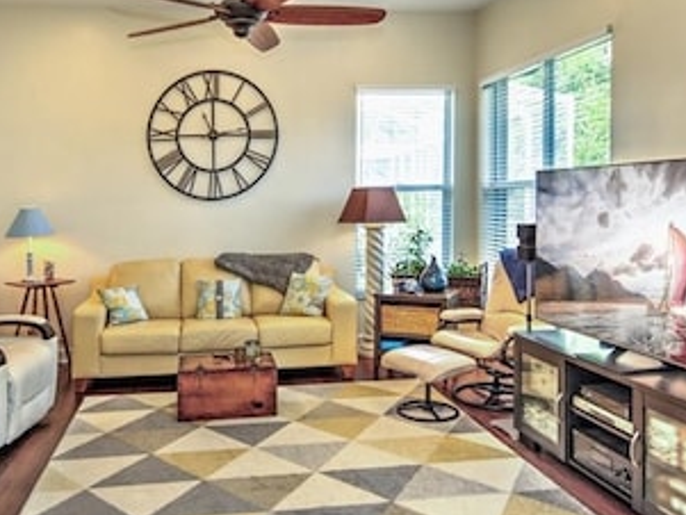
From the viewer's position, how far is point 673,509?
292cm

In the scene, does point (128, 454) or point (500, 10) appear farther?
point (500, 10)

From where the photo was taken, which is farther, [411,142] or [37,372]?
[411,142]

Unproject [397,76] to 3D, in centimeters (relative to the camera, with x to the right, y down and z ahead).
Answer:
(46, -164, 606)

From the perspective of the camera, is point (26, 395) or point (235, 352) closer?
point (26, 395)

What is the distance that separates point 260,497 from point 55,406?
1.99m

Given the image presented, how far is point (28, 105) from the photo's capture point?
5.27 metres

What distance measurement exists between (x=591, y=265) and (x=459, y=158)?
9.05 feet

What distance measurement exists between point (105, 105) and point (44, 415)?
2730 mm

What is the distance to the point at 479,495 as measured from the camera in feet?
10.7

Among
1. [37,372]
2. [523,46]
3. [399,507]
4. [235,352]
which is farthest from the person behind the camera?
[523,46]

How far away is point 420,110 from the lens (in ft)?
20.4

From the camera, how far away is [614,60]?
4.26 m

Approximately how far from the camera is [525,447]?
12.9 feet

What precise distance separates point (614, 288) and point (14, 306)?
4509 millimetres

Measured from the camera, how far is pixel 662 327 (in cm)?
321

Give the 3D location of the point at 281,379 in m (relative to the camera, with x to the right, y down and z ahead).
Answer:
(-0.50, 0.93, 5.17)

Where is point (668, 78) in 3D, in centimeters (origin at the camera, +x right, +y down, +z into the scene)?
(169, -96, 381)

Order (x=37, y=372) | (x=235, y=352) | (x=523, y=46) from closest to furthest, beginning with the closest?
(x=37, y=372) < (x=235, y=352) < (x=523, y=46)

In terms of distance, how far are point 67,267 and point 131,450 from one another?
7.96ft

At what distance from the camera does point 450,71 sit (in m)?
6.16

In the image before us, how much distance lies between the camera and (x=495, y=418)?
14.6ft

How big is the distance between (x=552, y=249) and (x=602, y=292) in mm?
472
